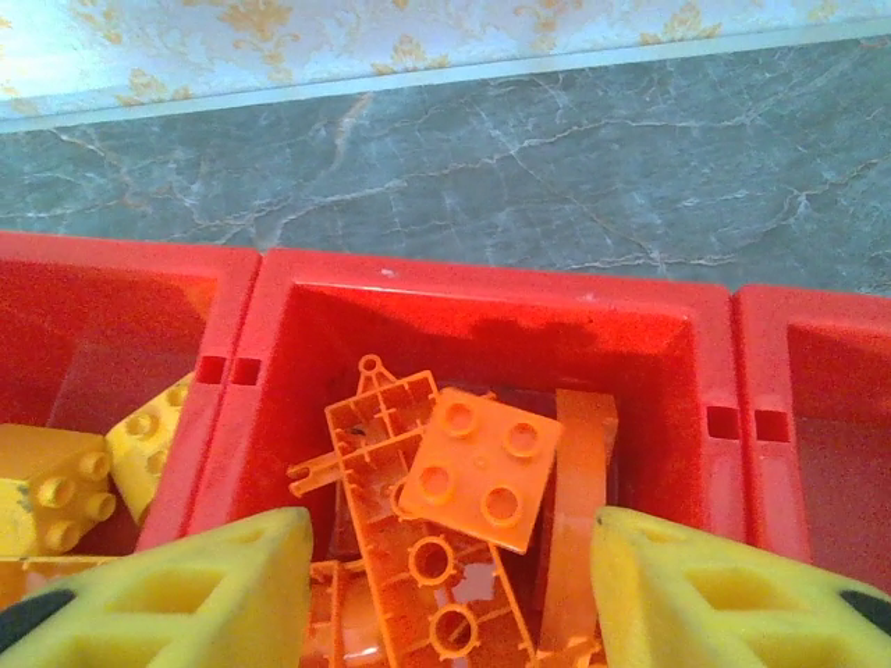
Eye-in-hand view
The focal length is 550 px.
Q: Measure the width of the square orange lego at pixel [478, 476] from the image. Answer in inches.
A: 1.2 in
